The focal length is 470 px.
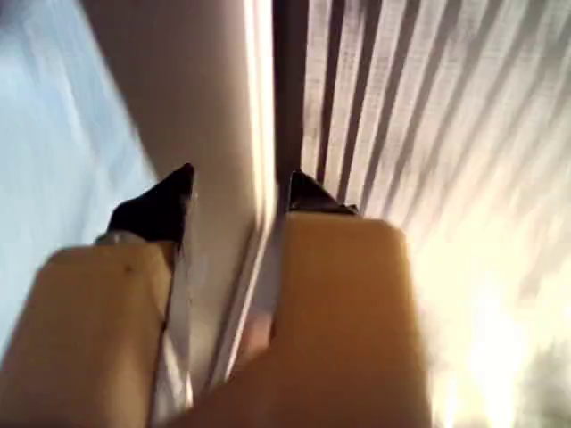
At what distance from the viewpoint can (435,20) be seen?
21.87 inches

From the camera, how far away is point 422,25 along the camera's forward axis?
564 mm

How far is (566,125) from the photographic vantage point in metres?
0.638

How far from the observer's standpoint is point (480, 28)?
551mm

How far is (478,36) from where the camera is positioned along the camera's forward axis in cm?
56.1
